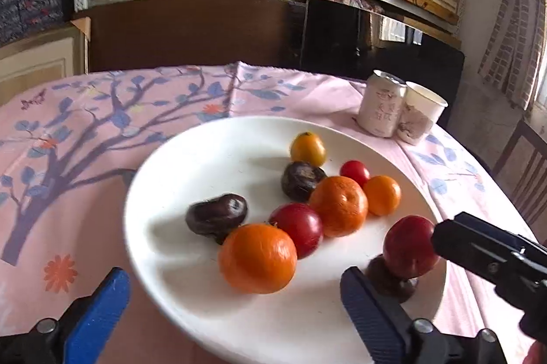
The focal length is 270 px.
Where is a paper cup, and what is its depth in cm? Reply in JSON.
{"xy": [423, 108], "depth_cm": 30.1}
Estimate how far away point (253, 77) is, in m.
0.461
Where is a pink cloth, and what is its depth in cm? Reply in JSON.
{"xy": [16, 234], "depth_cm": 18.0}
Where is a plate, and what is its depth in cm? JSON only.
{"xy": [297, 332], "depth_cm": 14.3}
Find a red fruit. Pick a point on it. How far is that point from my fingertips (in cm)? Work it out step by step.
Where the fingertips would meet: pixel (234, 266), depth ≈ 13.1 cm
Red fruit: pixel (297, 220), depth ≈ 16.6 cm
Forward = object depth - fingertip depth = 16.6 - 13.1 = 3.5 cm
Right of the fingertips ≈ 4.0 cm
Down from the fingertips ≈ -2.0 cm
Straight-line distance = sqrt(forward^2 + right^2 + down^2) = sqrt(3.5^2 + 4.0^2 + (-2.0)^2) = 5.7 cm
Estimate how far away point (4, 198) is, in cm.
20.6
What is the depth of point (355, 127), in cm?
36.6
